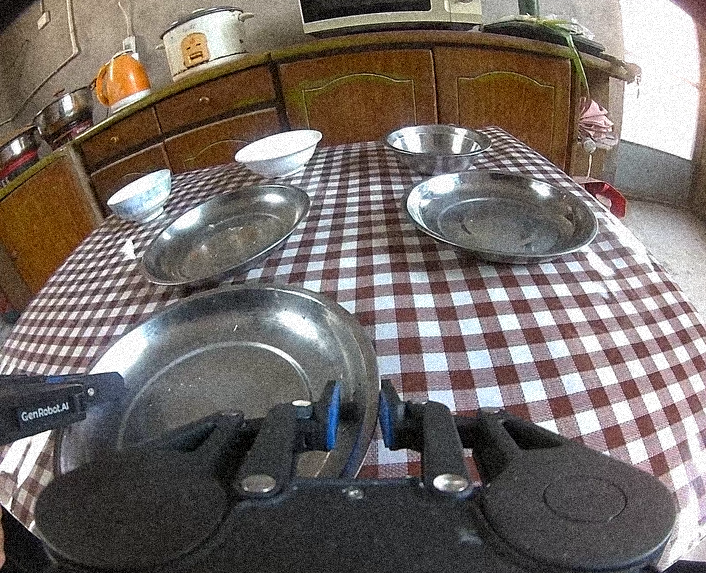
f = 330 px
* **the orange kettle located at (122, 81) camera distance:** 695 millimeters
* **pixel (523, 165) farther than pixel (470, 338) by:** 213 millimeters
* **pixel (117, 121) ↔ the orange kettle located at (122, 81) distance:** 193 millimeters
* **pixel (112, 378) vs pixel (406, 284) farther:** pixel (406, 284)
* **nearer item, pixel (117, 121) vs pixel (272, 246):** pixel (272, 246)
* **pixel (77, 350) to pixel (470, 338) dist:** 399 millimeters
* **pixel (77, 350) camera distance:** 271 millimeters
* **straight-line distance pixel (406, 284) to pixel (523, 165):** 346 millimeters
